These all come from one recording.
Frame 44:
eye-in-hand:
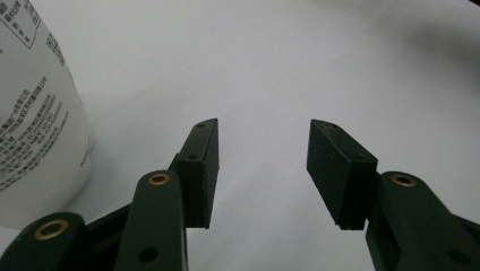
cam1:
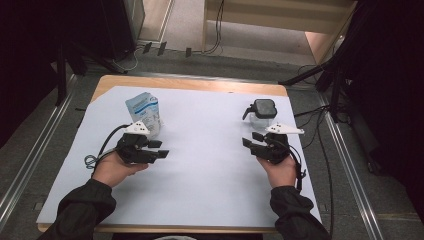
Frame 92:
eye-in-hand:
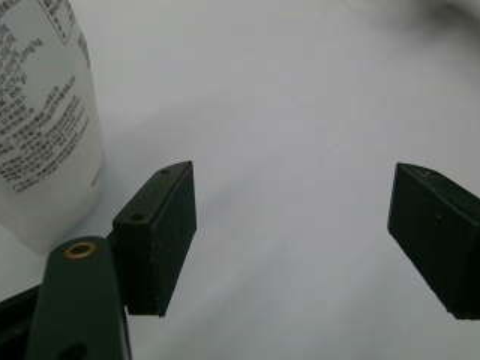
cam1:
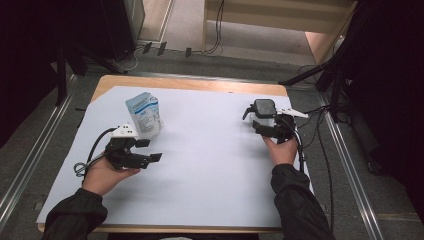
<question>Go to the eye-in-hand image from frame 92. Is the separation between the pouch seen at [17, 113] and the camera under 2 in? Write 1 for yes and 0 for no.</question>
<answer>0</answer>
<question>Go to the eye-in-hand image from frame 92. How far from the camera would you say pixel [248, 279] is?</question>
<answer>6.9 in</answer>
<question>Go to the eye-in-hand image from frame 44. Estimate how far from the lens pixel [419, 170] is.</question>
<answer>8.1 in</answer>
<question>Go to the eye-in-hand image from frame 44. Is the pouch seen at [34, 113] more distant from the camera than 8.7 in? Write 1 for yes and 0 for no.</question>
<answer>0</answer>
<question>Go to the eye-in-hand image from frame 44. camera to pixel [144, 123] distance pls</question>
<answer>7.2 in</answer>
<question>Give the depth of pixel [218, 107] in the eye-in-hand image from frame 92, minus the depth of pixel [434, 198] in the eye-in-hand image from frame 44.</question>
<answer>6.8 in</answer>
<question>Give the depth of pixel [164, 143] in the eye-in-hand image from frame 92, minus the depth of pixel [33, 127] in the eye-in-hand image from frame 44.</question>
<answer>4.5 in</answer>
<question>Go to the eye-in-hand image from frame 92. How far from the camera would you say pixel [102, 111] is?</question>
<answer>8.7 in</answer>
